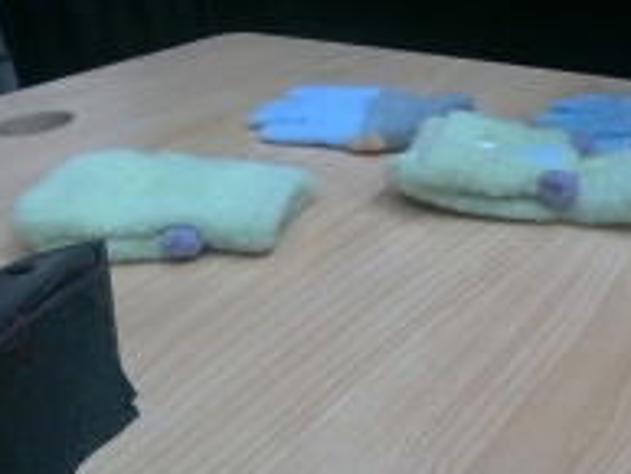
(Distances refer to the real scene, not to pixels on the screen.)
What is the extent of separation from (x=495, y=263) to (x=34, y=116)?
346 mm

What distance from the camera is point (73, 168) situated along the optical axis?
0.317 m

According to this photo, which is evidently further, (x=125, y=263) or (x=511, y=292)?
(x=125, y=263)

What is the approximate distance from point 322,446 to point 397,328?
0.056 metres

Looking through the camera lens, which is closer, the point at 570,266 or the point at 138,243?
the point at 570,266

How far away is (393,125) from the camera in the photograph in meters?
0.368

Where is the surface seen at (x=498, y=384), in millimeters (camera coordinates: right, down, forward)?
(53, 43, 200)

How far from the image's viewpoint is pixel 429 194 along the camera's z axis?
29.3 cm

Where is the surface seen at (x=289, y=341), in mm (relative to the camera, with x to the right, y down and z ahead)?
(-8, 34, 230)

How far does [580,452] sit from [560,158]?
150mm

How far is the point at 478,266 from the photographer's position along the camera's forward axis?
0.260 meters

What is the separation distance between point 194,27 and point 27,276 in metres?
2.090

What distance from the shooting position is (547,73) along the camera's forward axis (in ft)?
1.562

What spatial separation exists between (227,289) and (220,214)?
0.035 meters

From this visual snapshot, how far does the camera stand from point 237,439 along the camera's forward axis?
19.3 cm

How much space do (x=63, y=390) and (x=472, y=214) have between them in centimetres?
23.1

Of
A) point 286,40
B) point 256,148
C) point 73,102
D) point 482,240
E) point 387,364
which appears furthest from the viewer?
point 286,40

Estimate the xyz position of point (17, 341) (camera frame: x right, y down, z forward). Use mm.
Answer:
(-30, 11, 76)

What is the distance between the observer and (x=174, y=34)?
210.2 cm

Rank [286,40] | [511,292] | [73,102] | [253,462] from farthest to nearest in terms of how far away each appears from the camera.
[286,40], [73,102], [511,292], [253,462]

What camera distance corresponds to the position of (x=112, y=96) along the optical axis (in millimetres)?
512

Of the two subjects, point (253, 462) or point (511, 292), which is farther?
point (511, 292)

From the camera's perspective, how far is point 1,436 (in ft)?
0.241
